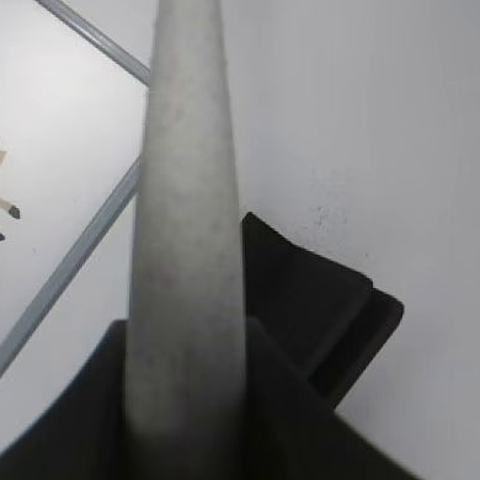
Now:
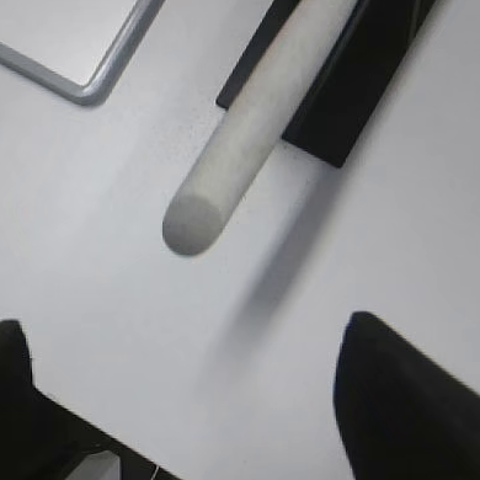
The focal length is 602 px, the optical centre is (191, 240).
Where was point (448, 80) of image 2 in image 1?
hidden
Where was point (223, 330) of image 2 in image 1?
out of view
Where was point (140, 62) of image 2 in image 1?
[10, 385]
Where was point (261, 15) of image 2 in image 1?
hidden
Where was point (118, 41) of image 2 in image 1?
out of view
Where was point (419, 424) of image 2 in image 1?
on the gripper
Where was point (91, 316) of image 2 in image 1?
out of view
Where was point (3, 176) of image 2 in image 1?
out of view
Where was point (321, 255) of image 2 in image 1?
out of view
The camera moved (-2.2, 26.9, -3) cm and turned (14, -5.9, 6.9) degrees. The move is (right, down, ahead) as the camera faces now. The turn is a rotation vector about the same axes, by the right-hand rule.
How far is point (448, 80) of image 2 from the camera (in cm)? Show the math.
In image 1: hidden, so can't triangulate
Depth by eye: about 33.1 cm
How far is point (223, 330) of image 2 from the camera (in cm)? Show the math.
In image 1: out of view, so can't triangulate
Depth by eye: about 32.0 cm
